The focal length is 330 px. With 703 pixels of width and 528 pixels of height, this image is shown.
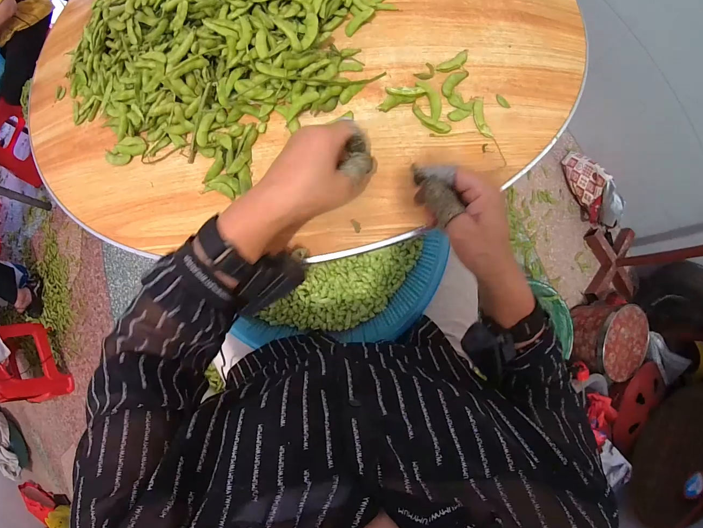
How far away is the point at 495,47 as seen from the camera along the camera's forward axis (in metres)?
0.346

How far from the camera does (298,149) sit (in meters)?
0.260

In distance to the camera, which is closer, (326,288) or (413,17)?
(413,17)

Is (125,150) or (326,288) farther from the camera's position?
(326,288)

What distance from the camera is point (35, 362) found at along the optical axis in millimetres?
966

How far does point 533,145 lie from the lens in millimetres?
335

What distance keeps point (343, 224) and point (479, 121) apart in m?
0.197

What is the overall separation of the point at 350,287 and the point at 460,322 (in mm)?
200

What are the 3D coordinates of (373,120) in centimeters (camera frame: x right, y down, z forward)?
(2.6, -15.7, 34.1)

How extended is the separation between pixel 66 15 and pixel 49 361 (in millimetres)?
1396

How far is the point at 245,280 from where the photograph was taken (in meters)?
0.274

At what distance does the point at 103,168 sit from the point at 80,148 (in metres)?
0.075

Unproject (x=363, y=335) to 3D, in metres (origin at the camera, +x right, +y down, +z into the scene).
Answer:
(0.020, 0.116, 0.532)

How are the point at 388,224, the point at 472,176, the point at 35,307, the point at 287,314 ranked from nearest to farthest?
the point at 472,176, the point at 388,224, the point at 287,314, the point at 35,307

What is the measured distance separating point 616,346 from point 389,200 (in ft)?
3.091

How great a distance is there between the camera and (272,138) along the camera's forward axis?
1.128 ft

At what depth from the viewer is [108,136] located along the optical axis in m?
0.350

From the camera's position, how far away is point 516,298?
269mm

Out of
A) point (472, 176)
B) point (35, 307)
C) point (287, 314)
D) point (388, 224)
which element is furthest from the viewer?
point (35, 307)

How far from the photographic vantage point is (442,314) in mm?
499

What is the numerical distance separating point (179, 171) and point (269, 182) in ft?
0.545

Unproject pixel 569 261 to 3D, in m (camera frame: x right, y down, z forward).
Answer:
(0.829, 0.009, 1.063)

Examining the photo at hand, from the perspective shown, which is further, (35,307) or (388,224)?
(35,307)
